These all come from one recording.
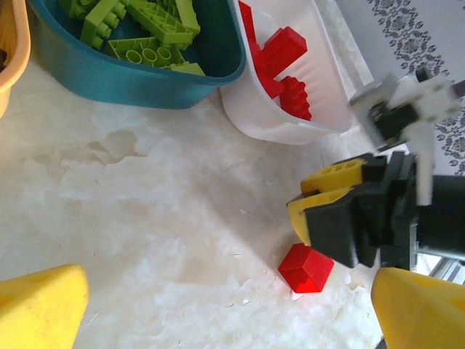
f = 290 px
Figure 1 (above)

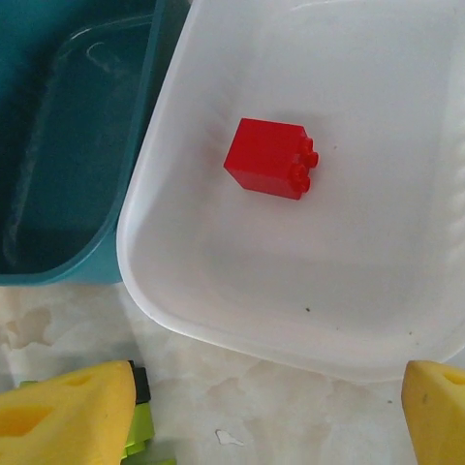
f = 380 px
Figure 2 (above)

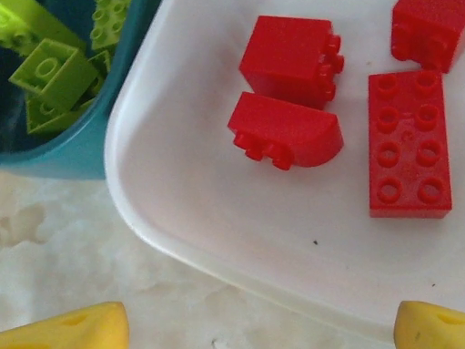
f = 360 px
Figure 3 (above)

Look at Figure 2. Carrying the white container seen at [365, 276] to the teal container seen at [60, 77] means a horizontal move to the left in the frame.
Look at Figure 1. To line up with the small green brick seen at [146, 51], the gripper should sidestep left.
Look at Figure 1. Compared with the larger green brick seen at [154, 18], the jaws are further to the right in the image.
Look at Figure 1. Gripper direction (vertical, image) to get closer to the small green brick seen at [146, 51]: up.
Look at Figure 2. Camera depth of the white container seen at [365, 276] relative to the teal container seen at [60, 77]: closer.
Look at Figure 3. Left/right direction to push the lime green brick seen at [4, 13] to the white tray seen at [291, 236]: right.
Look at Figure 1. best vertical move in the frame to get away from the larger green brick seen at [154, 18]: down
